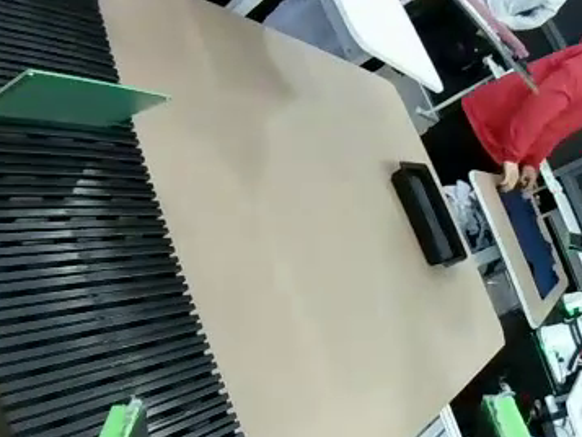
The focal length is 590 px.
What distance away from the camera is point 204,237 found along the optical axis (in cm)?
52.3

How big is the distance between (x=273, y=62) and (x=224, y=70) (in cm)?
13.4

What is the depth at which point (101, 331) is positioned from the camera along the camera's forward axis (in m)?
0.361

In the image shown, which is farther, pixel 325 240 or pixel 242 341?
pixel 325 240

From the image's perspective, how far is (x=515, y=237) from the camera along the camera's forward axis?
7.119ft

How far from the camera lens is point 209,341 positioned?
1.540 ft

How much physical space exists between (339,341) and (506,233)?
1583mm

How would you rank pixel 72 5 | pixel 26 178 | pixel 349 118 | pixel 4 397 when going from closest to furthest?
pixel 4 397, pixel 26 178, pixel 72 5, pixel 349 118

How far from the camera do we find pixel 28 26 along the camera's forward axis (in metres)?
0.417

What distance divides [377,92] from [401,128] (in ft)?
0.288

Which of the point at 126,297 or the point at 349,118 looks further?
the point at 349,118

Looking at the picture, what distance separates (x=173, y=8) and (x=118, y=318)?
0.412 m

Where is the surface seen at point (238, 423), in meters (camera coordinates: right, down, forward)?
(-0.039, 0.150, 0.417)

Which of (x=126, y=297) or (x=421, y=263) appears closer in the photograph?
(x=126, y=297)

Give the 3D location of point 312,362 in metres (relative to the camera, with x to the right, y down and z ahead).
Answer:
(0.021, 0.143, 0.574)

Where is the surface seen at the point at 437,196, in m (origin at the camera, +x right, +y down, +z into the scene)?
(0.264, -0.041, 1.044)

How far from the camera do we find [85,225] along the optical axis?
1.277ft

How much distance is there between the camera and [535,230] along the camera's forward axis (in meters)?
2.519

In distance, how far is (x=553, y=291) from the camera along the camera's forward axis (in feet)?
7.667

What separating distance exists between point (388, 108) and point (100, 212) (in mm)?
821

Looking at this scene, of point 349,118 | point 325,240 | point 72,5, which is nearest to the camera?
point 72,5

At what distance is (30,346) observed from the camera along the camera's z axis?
0.315m

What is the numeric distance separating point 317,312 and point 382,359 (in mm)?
126
